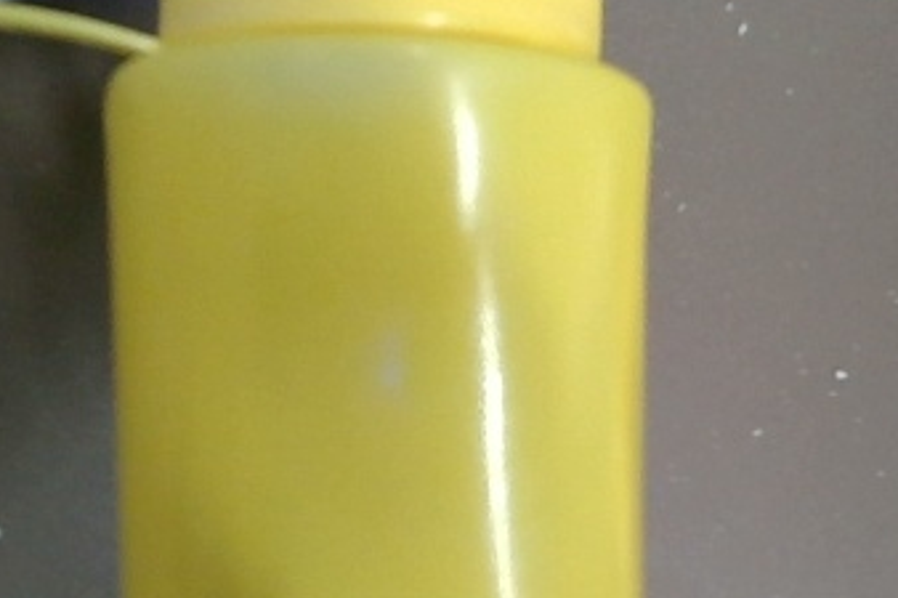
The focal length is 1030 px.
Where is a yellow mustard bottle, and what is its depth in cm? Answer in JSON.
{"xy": [378, 147], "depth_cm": 7.8}
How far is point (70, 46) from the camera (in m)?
0.14
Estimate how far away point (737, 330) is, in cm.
22.0
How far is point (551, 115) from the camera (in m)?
0.08
